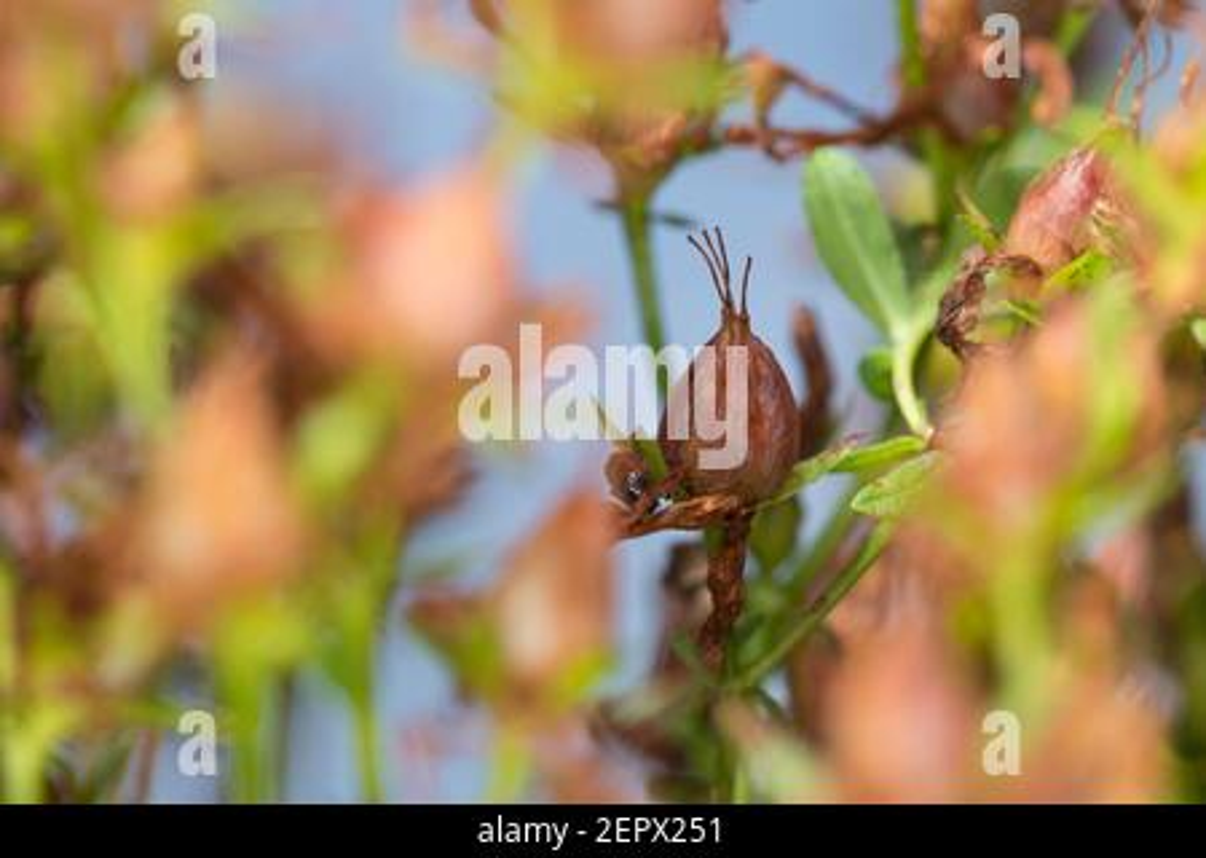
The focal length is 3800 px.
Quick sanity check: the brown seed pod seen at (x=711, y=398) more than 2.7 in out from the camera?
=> yes
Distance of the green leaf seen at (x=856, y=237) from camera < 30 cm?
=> yes
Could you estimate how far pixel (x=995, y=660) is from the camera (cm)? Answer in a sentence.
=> In camera coordinates, pixel (x=995, y=660) has a depth of 16.6 cm.
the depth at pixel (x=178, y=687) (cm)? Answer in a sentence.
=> Seen from the camera, pixel (x=178, y=687) lies at a depth of 17.2 cm.
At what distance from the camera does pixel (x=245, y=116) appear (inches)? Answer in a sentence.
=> Pixel (x=245, y=116) has a depth from the camera of 6.7 in.
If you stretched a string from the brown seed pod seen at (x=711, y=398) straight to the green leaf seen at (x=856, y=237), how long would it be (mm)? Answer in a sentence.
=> The 3D distance between the brown seed pod seen at (x=711, y=398) and the green leaf seen at (x=856, y=237) comes to 21 mm.
